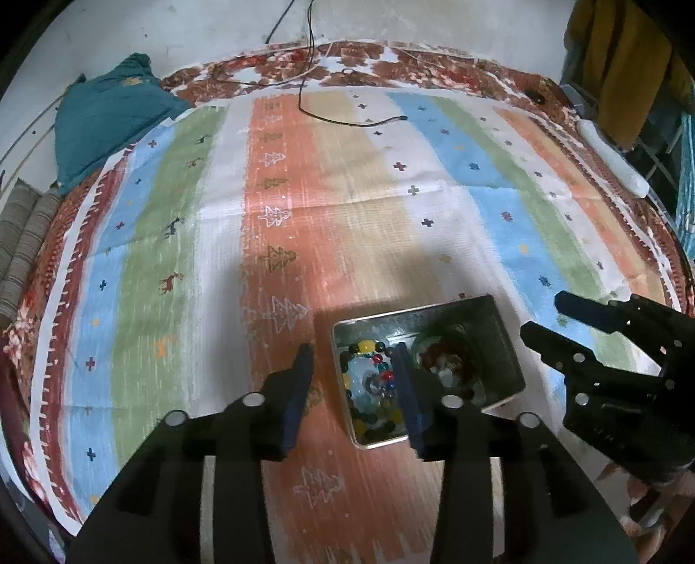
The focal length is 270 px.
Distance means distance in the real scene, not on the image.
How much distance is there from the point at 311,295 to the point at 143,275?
0.224 metres

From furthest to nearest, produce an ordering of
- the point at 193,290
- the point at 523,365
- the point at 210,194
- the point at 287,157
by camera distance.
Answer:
the point at 287,157 > the point at 210,194 > the point at 193,290 > the point at 523,365

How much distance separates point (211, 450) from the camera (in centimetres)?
6.1

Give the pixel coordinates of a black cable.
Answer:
(348, 123)

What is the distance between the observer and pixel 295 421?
0.252ft

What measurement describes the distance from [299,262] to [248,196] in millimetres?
133

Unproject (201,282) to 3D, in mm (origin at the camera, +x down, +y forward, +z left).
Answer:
(-5, 264, 168)

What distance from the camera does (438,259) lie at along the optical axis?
302 millimetres

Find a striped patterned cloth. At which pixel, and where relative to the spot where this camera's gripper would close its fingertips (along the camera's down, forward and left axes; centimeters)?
[348, 195], offset (-15.5, 21.0, 0.5)

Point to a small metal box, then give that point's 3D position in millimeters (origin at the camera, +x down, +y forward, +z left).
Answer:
(506, 343), at (47, 192, -128)

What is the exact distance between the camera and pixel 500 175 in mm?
396

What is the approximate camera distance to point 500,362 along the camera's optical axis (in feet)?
0.649

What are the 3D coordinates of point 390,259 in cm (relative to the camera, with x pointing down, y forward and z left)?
(-3.1, 29.8, -4.3)

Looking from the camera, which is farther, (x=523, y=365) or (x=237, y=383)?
(x=523, y=365)

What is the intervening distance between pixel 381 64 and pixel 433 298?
0.774 m

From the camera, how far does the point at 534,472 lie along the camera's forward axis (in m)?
0.043

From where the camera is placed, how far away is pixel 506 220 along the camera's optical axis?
0.343m

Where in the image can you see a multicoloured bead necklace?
(369, 382)

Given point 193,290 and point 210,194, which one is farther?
point 210,194

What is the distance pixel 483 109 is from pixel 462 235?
544 mm

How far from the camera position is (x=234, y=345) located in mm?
229

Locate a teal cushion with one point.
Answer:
[109, 117]
